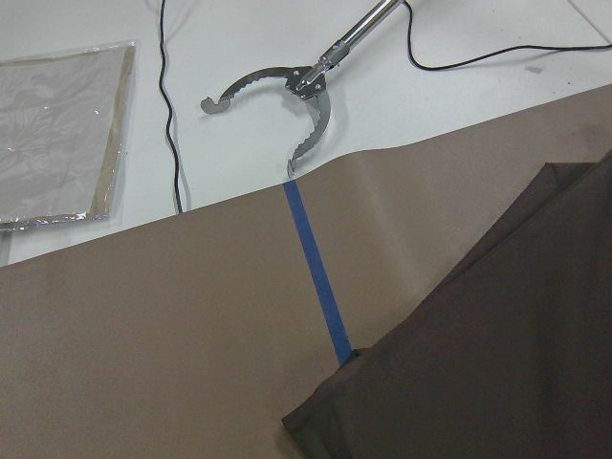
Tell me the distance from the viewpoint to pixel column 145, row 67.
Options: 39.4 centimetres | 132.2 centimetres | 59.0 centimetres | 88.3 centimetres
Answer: 59.0 centimetres
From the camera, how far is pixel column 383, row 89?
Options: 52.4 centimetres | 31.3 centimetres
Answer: 52.4 centimetres
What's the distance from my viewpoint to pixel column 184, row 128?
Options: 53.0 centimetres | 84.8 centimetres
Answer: 53.0 centimetres
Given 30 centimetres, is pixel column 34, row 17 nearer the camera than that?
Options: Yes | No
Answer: No
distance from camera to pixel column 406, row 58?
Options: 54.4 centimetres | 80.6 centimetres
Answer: 54.4 centimetres
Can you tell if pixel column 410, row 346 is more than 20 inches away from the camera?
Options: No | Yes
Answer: No
